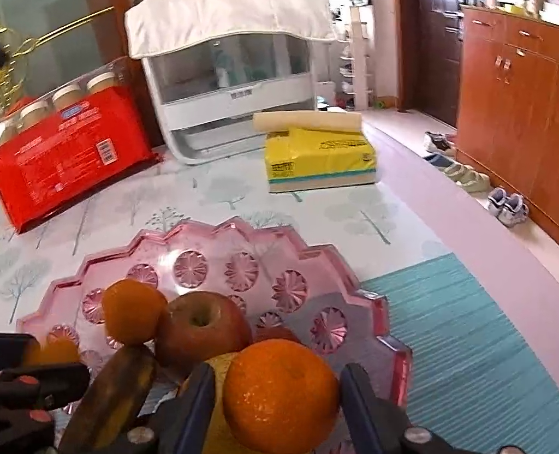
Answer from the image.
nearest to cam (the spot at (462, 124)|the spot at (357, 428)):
the spot at (357, 428)
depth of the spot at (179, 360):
17.6 centimeters
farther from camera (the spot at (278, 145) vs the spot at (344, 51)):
the spot at (344, 51)
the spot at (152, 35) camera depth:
37.8 centimeters
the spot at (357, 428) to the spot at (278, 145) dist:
37.0 centimeters
